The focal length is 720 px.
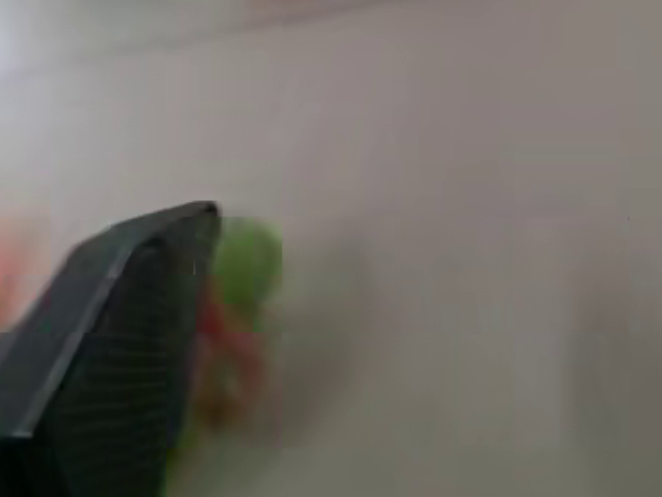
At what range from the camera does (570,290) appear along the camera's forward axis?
0.495 feet

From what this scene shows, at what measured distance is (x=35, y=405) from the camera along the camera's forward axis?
60 millimetres

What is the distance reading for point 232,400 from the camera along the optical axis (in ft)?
0.611

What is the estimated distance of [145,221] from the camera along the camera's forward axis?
0.084 m

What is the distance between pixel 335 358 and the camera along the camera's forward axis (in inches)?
7.02

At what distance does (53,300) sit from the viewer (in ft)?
0.228

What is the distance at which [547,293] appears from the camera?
0.507 ft

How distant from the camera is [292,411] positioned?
175mm
